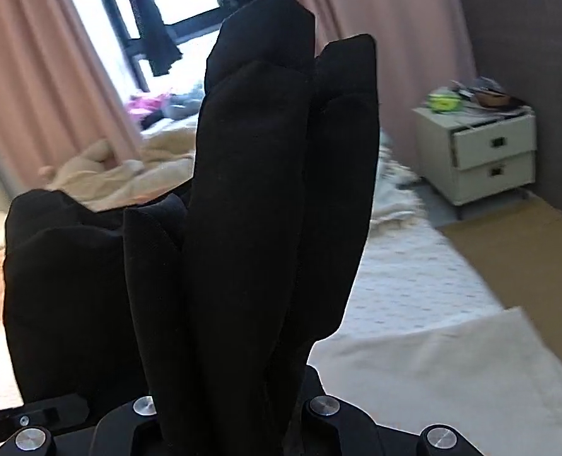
Estimate the true distance between the nightstand seen at 478,146 and the spot at 207,19. Report lengths in centimetres. A rough figure will do. Leave out the unit. -> 179
depth check: the spot at 542,75 vs the spot at 266,308, which is farther -> spot at 542,75
what depth is the nightstand seen at 478,146 at
Report lengths in centimetres. A rough figure will do. Leave out the unit. -> 131
How much farther off is the spot at 479,178 than the spot at 180,262? Report lengths in centimetres. A rough figure will do. Leave out the unit. -> 132
Could you work out the distance between the spot at 180,262 and the spot at 441,414? Report lengths in centimetres. A rough figure will do. Leave out the unit. -> 39
Say the depth of the spot at 538,39. Report lengths in centimetres. A rough figure will do. Leave out the unit. -> 106
